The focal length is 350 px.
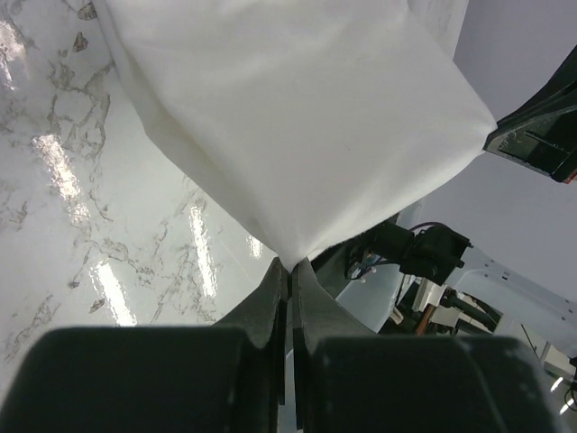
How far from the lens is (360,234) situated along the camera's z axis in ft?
1.852

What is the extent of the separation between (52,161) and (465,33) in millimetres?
742

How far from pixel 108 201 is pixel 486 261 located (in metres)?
0.528

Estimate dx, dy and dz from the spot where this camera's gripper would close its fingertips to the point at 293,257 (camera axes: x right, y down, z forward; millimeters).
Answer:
(2, -4, -17)

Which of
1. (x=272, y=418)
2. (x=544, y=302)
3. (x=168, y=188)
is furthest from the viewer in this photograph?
(x=544, y=302)

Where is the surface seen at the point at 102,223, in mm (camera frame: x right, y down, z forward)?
(-110, 3, 202)

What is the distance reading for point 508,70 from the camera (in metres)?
0.656

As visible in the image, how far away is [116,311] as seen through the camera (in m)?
0.235

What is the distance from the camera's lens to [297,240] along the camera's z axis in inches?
5.44

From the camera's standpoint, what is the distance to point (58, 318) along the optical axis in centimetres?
20.2

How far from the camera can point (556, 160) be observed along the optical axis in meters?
0.294

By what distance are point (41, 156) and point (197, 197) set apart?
0.347ft

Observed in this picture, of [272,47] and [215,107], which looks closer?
[215,107]

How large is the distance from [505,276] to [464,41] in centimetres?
45.4

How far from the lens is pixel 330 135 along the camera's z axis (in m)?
0.182

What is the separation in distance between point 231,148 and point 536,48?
0.700 meters

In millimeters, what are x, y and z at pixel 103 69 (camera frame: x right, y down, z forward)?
(-92, -72, 170)

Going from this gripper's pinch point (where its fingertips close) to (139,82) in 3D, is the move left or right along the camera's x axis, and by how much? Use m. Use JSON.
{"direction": "left", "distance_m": 0.073}

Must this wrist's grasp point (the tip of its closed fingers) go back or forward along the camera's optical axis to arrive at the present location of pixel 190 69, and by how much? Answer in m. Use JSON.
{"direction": "forward", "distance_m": 0.019}

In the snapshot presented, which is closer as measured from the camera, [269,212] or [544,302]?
[269,212]

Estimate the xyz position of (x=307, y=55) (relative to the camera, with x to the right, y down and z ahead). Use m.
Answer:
(0.008, -0.094, 0.204)

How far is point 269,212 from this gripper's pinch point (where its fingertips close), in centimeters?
2.3

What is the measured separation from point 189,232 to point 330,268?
306 mm

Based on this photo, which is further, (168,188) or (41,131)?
(168,188)

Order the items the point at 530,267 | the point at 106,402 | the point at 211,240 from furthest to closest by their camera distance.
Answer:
the point at 530,267
the point at 211,240
the point at 106,402

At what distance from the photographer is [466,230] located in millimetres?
857

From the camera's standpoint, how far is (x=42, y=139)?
0.160 m
